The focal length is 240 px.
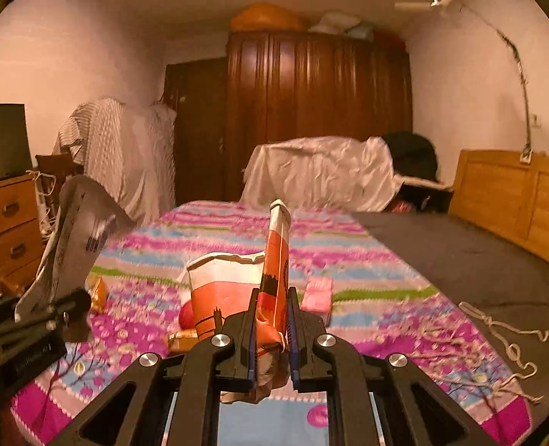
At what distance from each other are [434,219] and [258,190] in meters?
1.227

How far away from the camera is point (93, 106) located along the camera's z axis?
1.147 m

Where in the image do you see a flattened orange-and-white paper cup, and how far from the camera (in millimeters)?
(232, 296), 119 millimeters

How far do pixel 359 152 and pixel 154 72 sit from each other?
2597mm

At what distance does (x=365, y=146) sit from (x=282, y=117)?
31.77 inches

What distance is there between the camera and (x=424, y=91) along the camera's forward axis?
1.743 m

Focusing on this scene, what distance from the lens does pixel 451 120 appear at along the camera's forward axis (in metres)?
1.426

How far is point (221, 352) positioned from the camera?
0.068 m

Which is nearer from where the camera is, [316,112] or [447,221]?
[447,221]

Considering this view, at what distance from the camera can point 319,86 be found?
6.578ft

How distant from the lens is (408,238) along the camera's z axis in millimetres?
894

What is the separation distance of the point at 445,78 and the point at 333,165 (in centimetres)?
141.6

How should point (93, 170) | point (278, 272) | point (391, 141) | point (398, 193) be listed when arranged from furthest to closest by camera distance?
1. point (391, 141)
2. point (398, 193)
3. point (93, 170)
4. point (278, 272)

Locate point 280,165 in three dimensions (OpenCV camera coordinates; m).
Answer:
(0.046, -0.417, 1.664)

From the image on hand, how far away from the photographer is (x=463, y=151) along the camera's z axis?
128.8 cm

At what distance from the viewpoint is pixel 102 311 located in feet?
1.079

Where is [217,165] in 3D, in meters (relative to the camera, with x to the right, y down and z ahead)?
(-0.665, -0.679, 2.661)

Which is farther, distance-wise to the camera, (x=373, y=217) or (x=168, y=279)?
(x=373, y=217)
